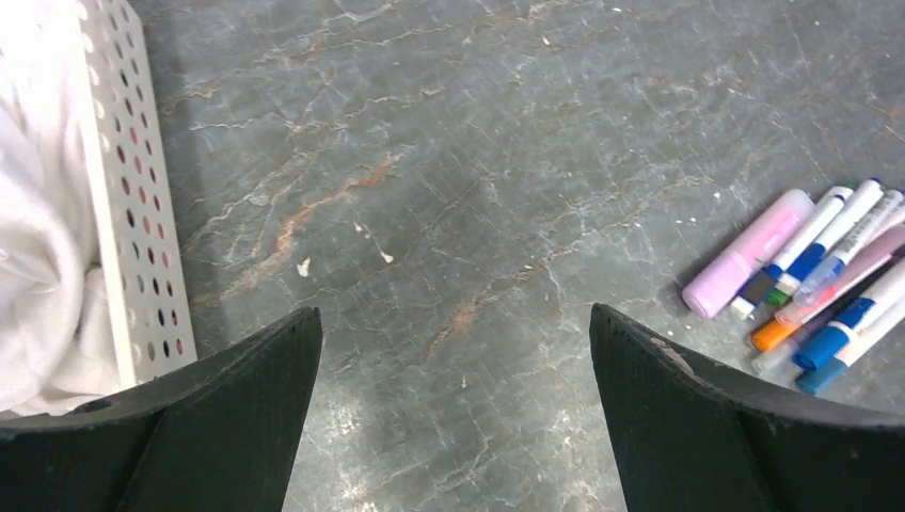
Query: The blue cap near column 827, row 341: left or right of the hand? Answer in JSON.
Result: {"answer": "right"}
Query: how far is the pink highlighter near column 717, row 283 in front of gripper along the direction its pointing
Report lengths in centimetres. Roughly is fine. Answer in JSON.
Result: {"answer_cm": 9}
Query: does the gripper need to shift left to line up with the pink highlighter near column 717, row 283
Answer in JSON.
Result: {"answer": false}
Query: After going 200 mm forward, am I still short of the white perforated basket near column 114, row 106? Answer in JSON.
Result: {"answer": false}
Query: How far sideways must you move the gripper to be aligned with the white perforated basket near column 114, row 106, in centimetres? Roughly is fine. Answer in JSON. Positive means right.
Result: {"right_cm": -15}
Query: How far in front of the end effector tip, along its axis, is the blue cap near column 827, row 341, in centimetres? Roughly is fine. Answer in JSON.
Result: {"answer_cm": 6}
